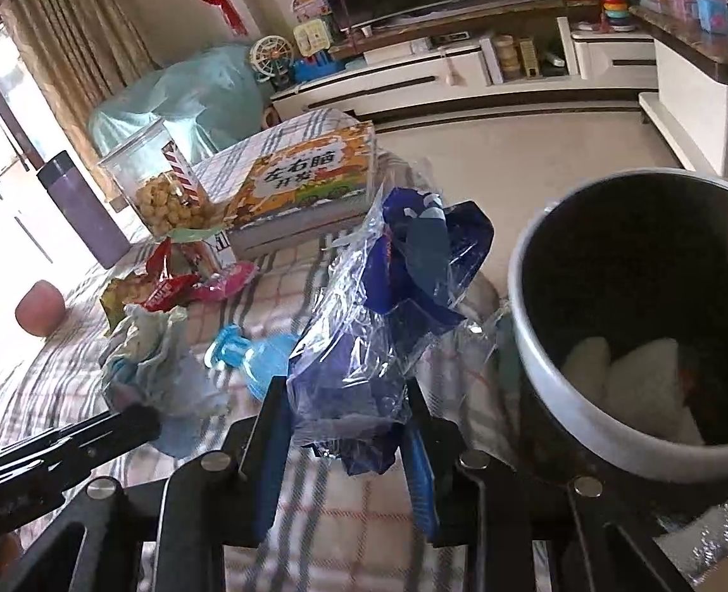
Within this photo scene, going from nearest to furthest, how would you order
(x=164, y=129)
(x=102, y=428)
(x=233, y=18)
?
1. (x=102, y=428)
2. (x=164, y=129)
3. (x=233, y=18)

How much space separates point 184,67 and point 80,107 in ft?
2.369

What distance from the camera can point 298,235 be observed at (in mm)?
333

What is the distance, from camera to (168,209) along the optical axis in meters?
0.423

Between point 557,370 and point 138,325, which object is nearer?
point 557,370

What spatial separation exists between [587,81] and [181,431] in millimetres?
1702

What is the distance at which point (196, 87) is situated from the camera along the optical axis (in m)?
1.712

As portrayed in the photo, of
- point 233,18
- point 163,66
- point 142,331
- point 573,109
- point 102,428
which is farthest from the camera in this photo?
point 163,66

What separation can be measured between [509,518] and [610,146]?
4.627 ft

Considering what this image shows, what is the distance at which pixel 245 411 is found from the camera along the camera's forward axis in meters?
0.222

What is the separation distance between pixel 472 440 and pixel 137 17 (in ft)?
10.190

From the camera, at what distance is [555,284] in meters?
0.218

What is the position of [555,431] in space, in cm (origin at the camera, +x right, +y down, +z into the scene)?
(8.7, 6.1, 15.4)

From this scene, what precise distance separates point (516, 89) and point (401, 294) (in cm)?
164.3

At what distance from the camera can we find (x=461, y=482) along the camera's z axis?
74 mm

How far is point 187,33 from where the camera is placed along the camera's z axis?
1.926 m

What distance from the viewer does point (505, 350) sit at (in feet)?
0.663

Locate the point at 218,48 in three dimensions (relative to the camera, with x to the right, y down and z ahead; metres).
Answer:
(-0.812, -1.414, 1.784)

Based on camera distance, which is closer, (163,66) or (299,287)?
(299,287)

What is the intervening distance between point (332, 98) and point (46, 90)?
1.726 m

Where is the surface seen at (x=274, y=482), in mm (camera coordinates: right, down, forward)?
(-20, 43, 81)

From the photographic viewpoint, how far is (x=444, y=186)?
1.253 m
